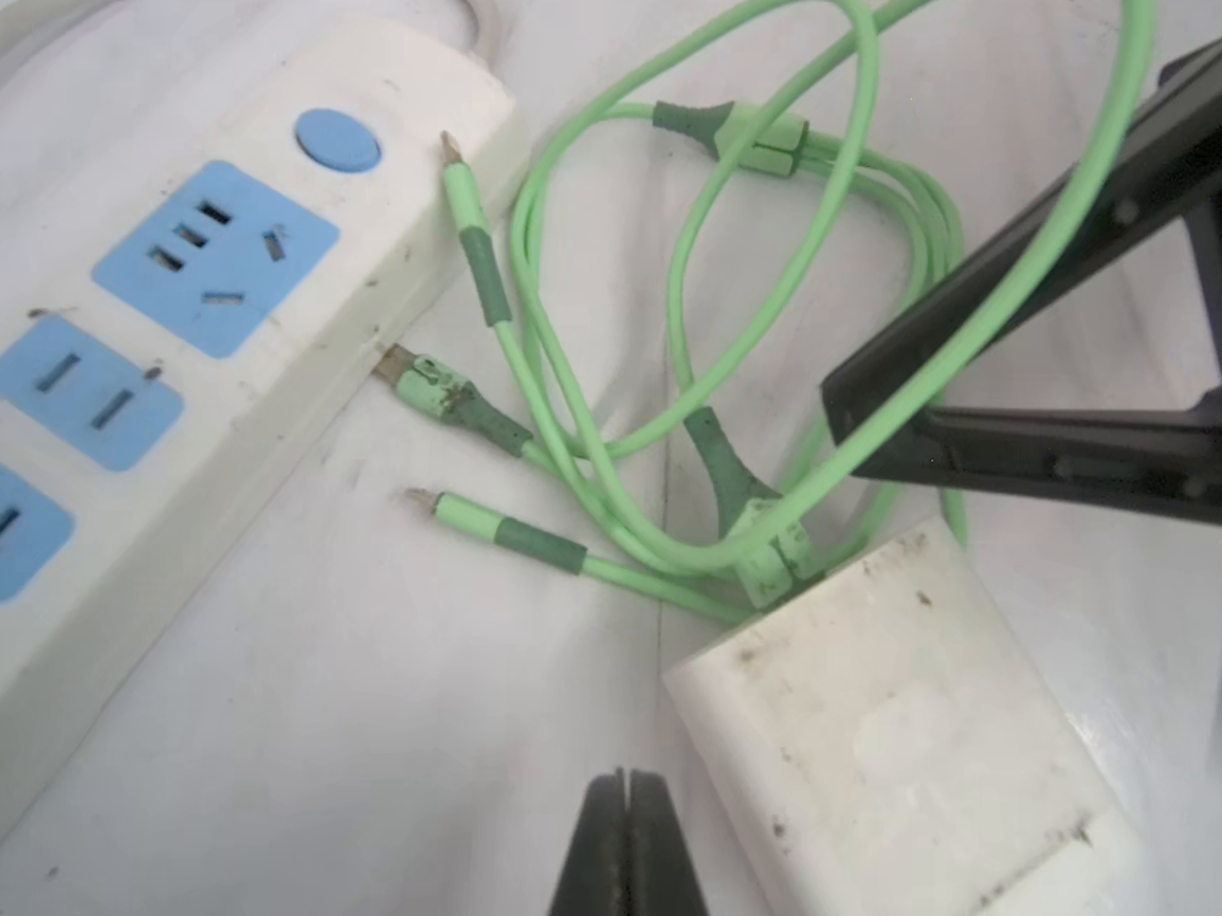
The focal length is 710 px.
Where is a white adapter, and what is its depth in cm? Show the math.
Location: (933, 827)
Edges: (758, 880), (1056, 702)
Size in pixels = √((1056 − 758)² + (880 − 702)²) = 347 px
Real size ≈ 5.2 cm
Distance from the camera = focal length × real size ÷ size in pixels = 710 × 5.2 ÷ 347 = 10.6 cm
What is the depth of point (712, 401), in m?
0.165
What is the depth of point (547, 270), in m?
0.175
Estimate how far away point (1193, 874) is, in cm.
13.5
